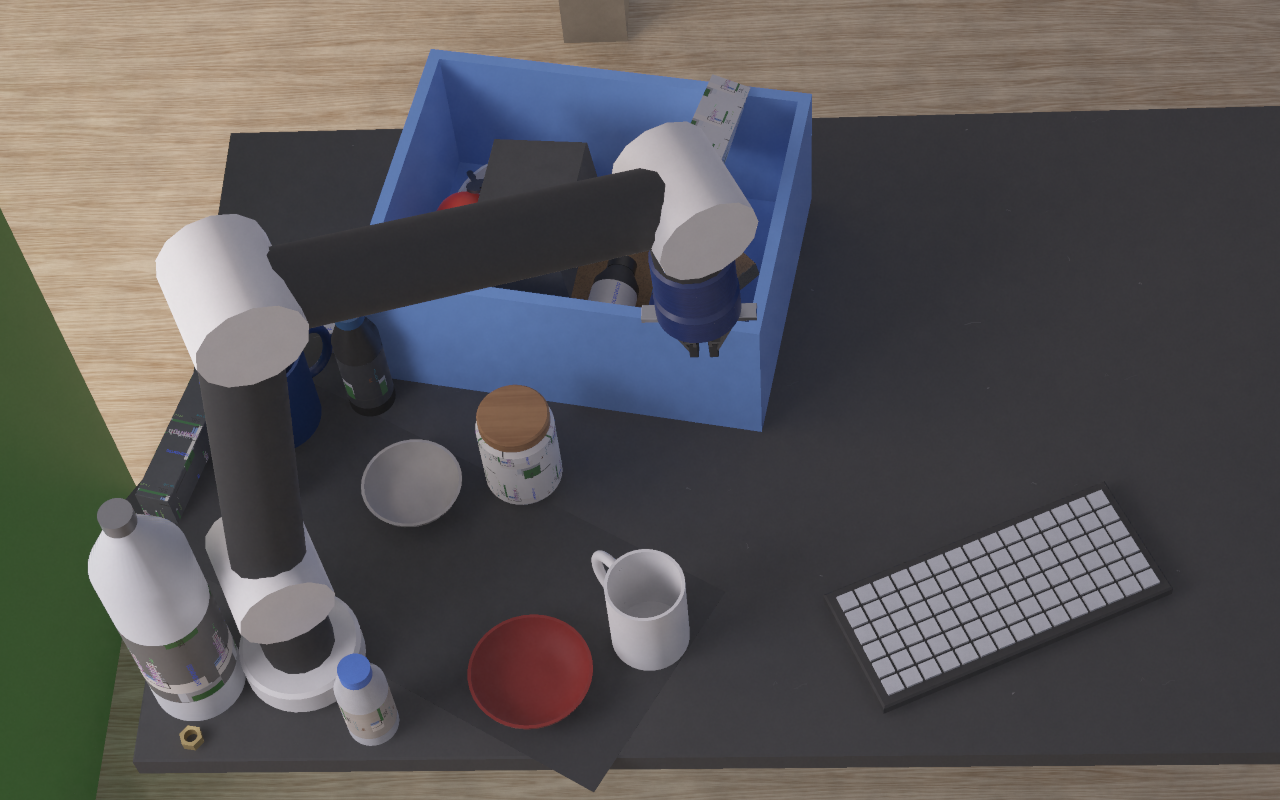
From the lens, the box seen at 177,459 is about 2.17 meters away.
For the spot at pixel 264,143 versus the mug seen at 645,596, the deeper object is the spot at pixel 264,143.
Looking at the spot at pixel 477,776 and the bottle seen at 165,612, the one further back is the spot at pixel 477,776.
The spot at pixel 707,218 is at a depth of 1.75 meters.
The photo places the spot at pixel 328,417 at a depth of 2.24 meters.
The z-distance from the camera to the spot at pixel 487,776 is 2.91 meters.
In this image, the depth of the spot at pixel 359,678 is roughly 1.95 meters.
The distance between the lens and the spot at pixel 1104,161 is 2.36 meters.
